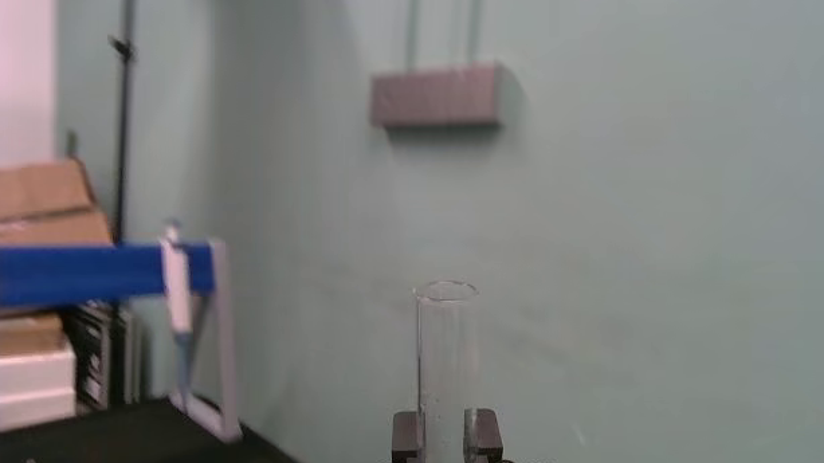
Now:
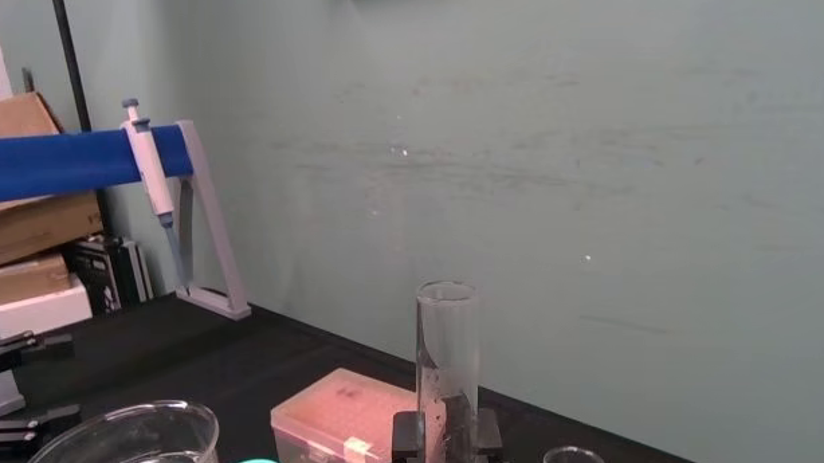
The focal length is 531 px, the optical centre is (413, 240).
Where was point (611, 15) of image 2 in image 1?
[625, 216]
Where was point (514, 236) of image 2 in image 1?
[511, 398]
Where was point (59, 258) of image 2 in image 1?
[56, 319]
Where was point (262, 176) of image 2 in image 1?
[274, 283]
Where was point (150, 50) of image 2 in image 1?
[194, 145]
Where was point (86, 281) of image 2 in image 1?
[76, 345]
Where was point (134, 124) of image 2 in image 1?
[172, 245]
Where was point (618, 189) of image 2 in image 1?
[616, 376]
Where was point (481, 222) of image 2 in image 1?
[480, 376]
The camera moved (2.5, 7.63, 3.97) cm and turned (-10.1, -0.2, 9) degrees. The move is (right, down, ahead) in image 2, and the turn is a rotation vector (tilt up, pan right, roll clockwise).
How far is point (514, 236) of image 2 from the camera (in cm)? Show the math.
In image 1: (511, 398)
Lens distortion: small
With the camera's turn undone = (511, 398) rotated by (10.1, 0.2, -9) degrees = (525, 284)
Disparity in y = 284 - 236 = 48 px
Pixels from centre = 284 - 240 = 44 px
Depth = (focal length * move down - pixels from centre * move ahead) / disparity = (531 * 7.63 - 44 * 3.97) / 48 = (4051.53 - 174.68) / 48 = 3876.85 / 48 = 80.8 cm
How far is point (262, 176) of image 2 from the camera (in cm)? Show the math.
In image 1: (274, 283)
Lens distortion: small
With the camera's turn undone = (274, 283) rotated by (10.1, 0.2, -9) degrees = (277, 211)
Disparity in y = 211 - 176 = 35 px
Pixels from centre = 211 - 240 = -29 px
Depth = (focal length * move down - pixels from centre * move ahead) / disparity = (531 * 7.63 - (-29) * 3.97) / 35 = (4051.53 - (-115.13)) / 35 = 4166.66 / 35 = 119.0 cm
